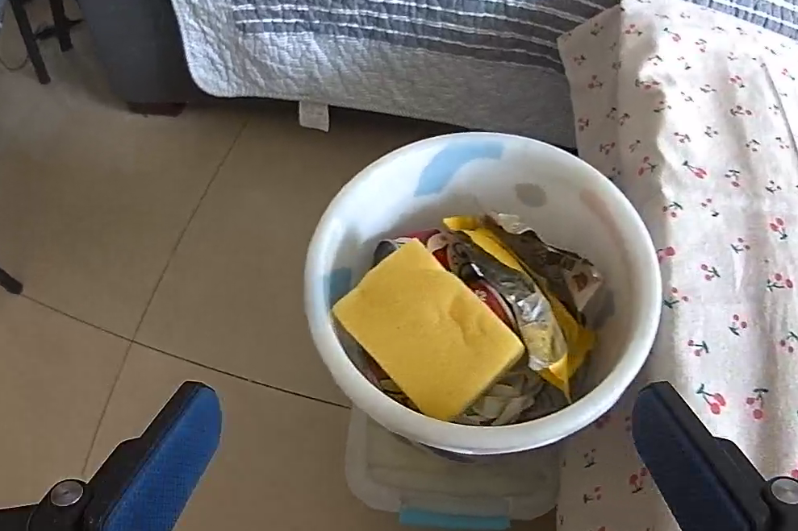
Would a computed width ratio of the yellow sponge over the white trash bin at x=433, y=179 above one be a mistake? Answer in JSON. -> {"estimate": "yes"}
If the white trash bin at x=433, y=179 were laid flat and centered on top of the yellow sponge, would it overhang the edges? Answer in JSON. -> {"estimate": "yes"}
